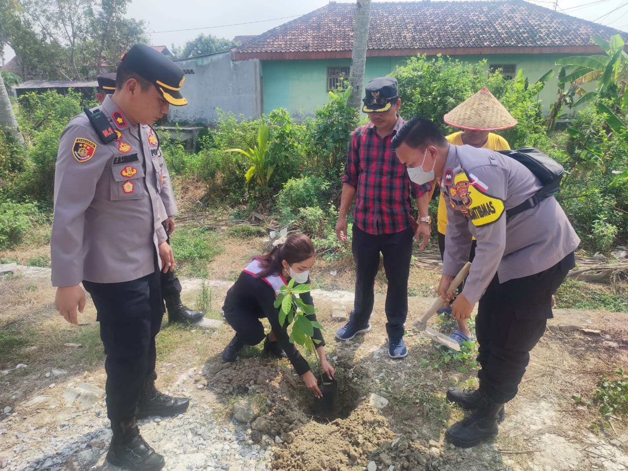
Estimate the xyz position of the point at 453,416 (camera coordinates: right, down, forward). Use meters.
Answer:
(0.87, 1.13, 2.33)

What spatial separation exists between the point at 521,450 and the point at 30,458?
2.68m

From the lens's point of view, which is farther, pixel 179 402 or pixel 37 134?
pixel 37 134

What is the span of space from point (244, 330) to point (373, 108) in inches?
69.4

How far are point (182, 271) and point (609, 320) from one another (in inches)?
178

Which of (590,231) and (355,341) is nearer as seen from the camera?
(355,341)

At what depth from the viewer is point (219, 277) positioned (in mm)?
4566

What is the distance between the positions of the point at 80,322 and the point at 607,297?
17.6 feet

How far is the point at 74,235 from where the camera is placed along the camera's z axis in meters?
1.58

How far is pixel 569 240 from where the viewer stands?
6.08 ft

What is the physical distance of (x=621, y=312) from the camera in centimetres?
371

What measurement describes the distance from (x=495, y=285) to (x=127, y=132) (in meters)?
2.06

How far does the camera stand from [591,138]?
6.80 meters

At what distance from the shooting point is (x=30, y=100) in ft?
30.3

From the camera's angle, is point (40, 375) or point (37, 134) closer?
point (40, 375)

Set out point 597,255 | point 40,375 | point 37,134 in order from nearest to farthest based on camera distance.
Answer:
point 40,375 < point 597,255 < point 37,134

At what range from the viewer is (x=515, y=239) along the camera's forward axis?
1864 mm

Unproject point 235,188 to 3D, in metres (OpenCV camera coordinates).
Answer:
(-1.53, -0.92, 7.31)

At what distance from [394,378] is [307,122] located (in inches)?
201

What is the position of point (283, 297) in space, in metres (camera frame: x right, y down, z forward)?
(-0.17, 0.35, 2.13)

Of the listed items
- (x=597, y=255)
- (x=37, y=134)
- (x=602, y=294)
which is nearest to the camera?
(x=602, y=294)

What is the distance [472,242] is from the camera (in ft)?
8.09

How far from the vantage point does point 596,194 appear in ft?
17.7
